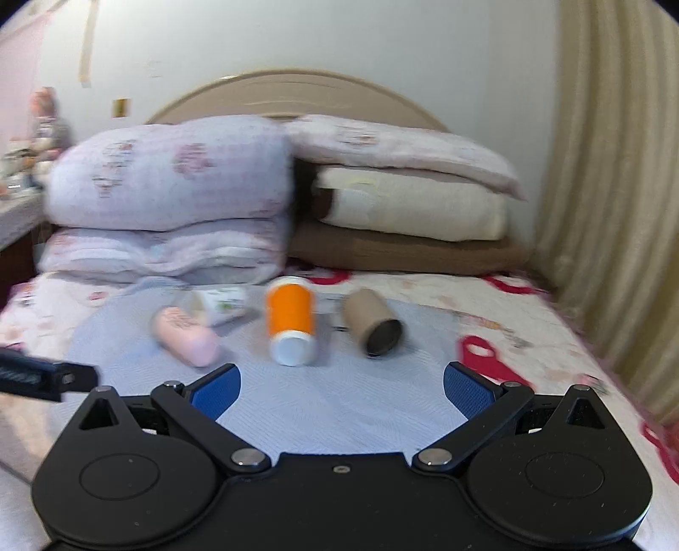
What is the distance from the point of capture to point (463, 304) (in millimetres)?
687

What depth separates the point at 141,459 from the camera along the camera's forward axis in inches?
1.95

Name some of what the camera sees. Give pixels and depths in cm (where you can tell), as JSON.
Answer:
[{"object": "pink cup", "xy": [187, 337], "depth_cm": 39.8}, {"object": "brown cup", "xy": [371, 326], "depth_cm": 44.4}, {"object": "curtain", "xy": [615, 191]}, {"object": "orange cup", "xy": [290, 324], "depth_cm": 44.3}, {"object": "white cup", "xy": [223, 301], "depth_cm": 48.7}]

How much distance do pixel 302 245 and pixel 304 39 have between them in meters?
0.83

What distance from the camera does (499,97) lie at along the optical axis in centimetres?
97.5

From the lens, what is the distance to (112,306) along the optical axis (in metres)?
0.52

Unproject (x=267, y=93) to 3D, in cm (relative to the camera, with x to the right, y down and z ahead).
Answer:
(-24.9, -70.0, 91.3)

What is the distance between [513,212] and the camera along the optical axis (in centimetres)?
120.4

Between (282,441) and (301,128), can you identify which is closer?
(282,441)

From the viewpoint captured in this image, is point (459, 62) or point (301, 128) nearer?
point (301, 128)

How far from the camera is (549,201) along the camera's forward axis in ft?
3.52

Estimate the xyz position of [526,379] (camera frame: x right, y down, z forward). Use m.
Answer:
(0.330, 0.148, 0.479)

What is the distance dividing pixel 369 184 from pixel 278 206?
0.683 ft

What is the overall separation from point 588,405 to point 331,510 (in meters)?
0.08

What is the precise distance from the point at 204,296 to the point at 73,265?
1.418 ft

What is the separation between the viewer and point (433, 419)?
14.78 inches

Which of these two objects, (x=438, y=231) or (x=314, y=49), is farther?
(x=314, y=49)

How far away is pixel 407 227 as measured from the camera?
73.5 centimetres
